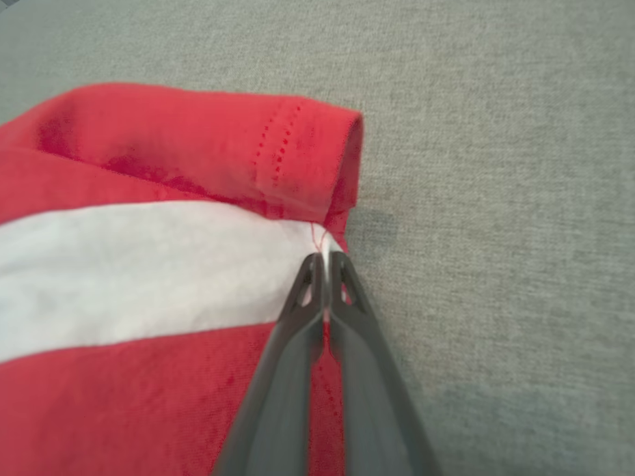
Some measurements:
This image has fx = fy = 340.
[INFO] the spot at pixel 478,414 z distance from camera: 92 mm
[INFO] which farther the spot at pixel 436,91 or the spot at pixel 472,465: the spot at pixel 436,91
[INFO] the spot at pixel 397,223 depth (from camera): 116 mm
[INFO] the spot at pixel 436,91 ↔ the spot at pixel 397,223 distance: 56 mm
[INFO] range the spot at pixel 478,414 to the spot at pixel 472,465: 13 mm
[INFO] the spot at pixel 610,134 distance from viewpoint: 105 mm
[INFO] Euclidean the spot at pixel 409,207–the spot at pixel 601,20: 103 mm
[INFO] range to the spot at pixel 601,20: 120 mm
